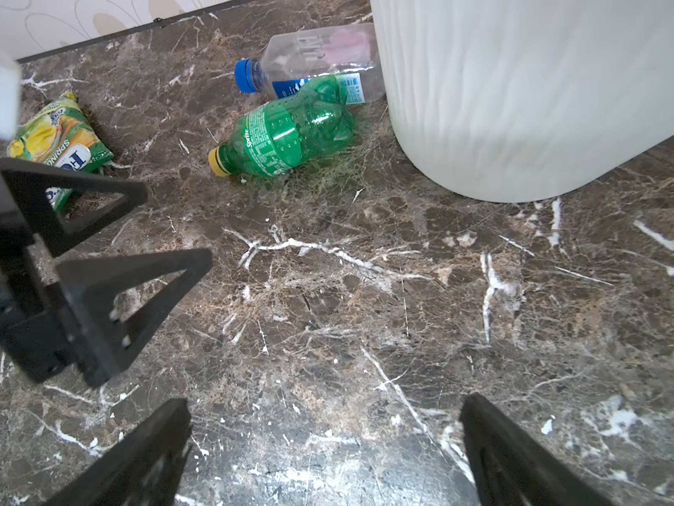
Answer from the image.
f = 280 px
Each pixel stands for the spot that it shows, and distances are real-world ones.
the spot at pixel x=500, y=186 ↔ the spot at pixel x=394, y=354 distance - 0.16 m.
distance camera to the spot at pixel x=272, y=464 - 0.26 m.
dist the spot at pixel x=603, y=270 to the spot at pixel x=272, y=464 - 0.32 m.
